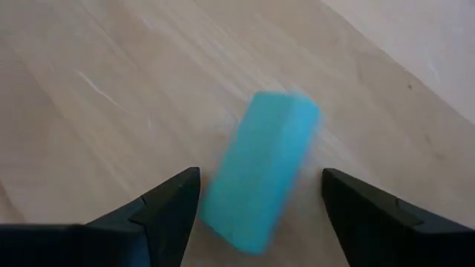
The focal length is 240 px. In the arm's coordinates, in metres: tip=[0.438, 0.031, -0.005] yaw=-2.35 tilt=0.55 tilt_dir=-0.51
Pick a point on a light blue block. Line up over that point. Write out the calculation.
Light blue block: pixel (261, 178)
Spot straight below the gripper: (261, 175)
Gap right in the image ~ 0.001 m
Gap up in the image ~ -0.001 m
Image right, in the arm's axes = (cos(yaw), sin(yaw)) = (cos(-2.35), sin(-2.35)) = (-0.703, -0.711)
Image up, in the arm's axes = (-sin(yaw), cos(yaw)) = (0.711, -0.703)
Move = gap right * image right + gap up * image up = 0.001 * (-0.703, -0.711) + (-0.001) * (0.711, -0.703) = (-0.001, 0.000) m
Goal = tip + move = (0.438, 0.031) + (-0.001, 0.000) = (0.437, 0.031) m
Length of the move = sqrt((-0.001)**2 + 0.000**2) = 0.001 m
Already lined up (within 0.02 m)? 0.001 < 0.02, so yes
